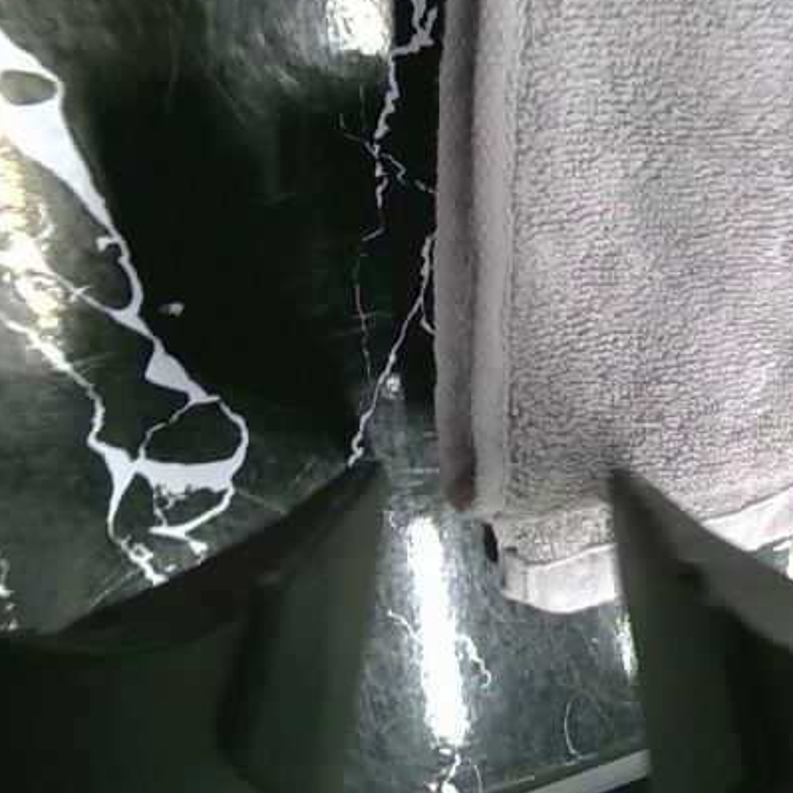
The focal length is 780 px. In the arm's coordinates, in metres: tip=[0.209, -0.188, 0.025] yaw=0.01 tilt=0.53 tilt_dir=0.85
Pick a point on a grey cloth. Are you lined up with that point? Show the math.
Grey cloth: pixel (788, 199)
Spot straight below the gripper: (495, 491)
Offset right in the picture ~ 0.051 m
Offset up in the picture ~ 0.053 m
Picture right, in the arm's axes = (cos(yaw), sin(yaw)) = (cos(0.01), sin(0.01)) = (1.000, 0.010)
Picture up, in the arm's axes = (-sin(yaw), cos(yaw)) = (-0.010, 1.000)
Move = offset right * picture right + offset up * picture up = 0.051 * (1.000, 0.010) + 0.053 * (-0.010, 1.000) = (0.050, 0.054) m
Goal = tip + move = (0.209, -0.188) + (0.050, 0.054) = (0.259, -0.134) m
Length of the move = sqrt(0.050**2 + 0.054**2) = 0.074 m
Lined up (within 0.02 m)? 0.074 >= 0.02, so no
